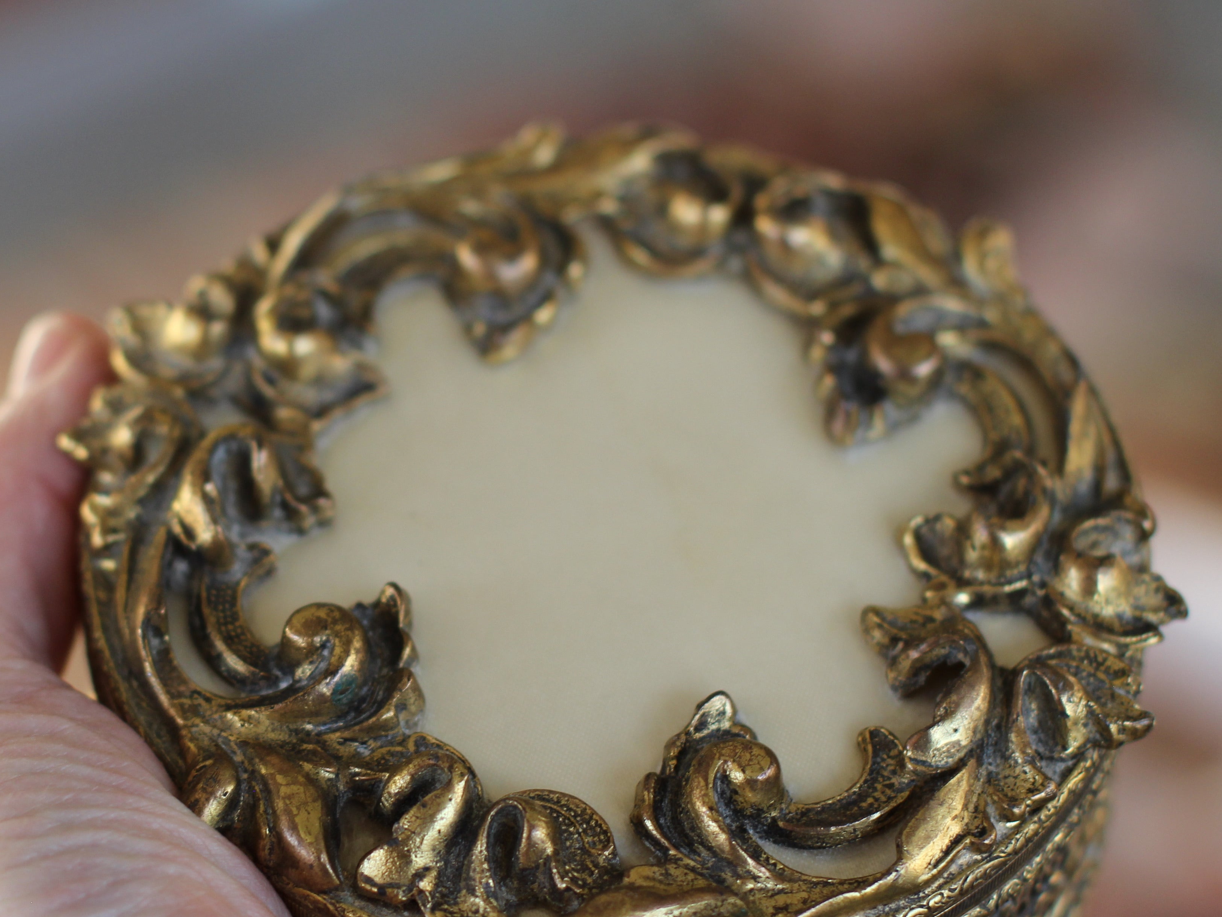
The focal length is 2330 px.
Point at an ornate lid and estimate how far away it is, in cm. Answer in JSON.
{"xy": [712, 784], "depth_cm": 25.9}
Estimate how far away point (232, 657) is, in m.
0.275
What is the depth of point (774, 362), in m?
0.302
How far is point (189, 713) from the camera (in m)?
0.272
